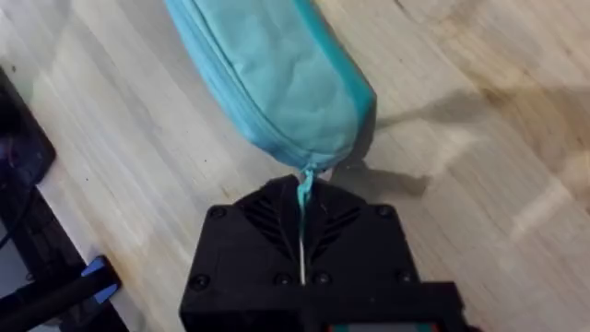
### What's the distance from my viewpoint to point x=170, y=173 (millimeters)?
around 338 millimeters

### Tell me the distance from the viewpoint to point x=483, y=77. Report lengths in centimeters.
around 21.5 centimeters

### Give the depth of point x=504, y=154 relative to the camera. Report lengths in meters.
around 0.217 meters

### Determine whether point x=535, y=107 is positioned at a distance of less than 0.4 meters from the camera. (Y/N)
Y

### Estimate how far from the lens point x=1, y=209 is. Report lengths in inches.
around 83.2 inches

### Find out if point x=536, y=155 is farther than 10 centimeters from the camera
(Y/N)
Y

